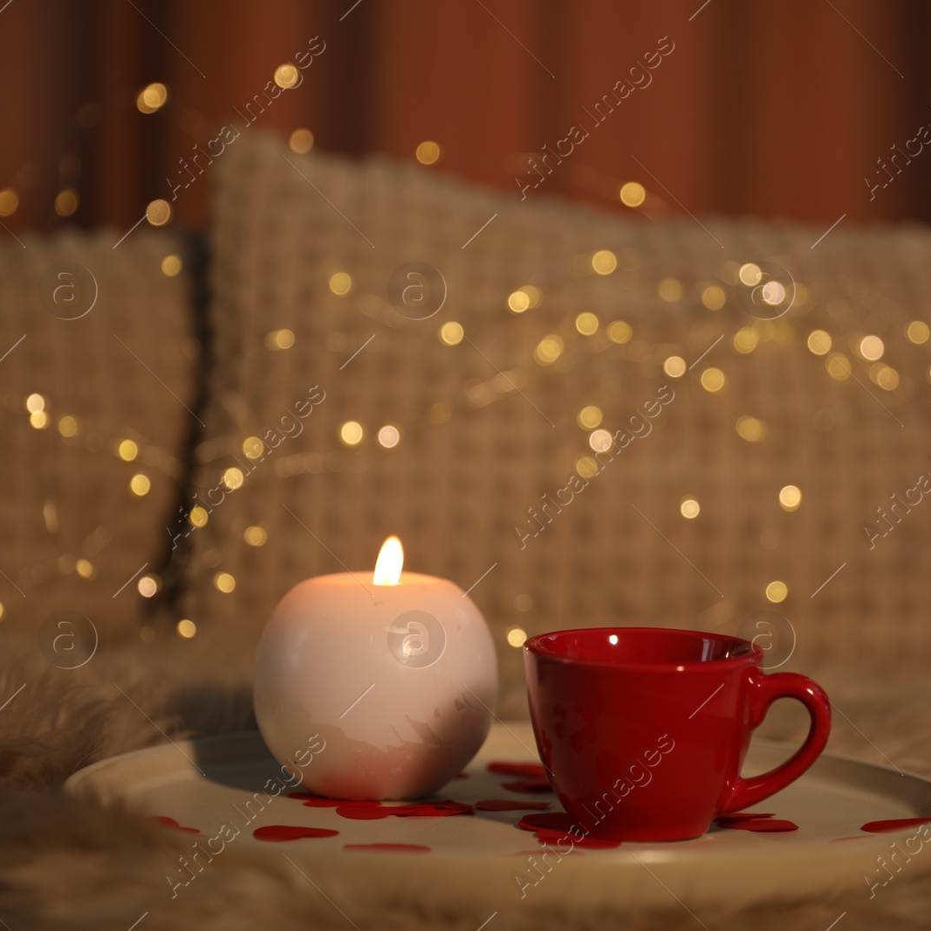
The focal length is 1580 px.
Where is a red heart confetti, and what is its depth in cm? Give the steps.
Location: (290, 832)
Endpoints: (253, 832), (338, 832)
Span in the image = 338 - 253 = 85 px
True span: about 2.7 cm
Distance = focal length * true span / span in the image = 1580 * 2.7 / 85 = 50.2 cm
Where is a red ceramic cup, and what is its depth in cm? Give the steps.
Location: (658, 728)
Endpoints: (529, 711), (828, 739)
Span in the image = sqrt((828 - 529)^2 + (739 - 711)^2) = 300 px
True span: about 9.7 cm
Distance = focal length * true span / span in the image = 1580 * 9.7 / 300 = 51.1 cm
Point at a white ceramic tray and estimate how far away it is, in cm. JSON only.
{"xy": [519, 858], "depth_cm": 45.3}
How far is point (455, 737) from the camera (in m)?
0.554
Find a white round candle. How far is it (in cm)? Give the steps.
Location: (375, 680)
Endpoints: (256, 702), (493, 660)
Span in the image = sqrt((493 - 256)^2 + (702 - 660)^2) = 241 px
True span: about 8.4 cm
Distance = focal length * true span / span in the image = 1580 * 8.4 / 241 = 55.1 cm
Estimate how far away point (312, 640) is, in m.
0.549
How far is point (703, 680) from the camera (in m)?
0.506
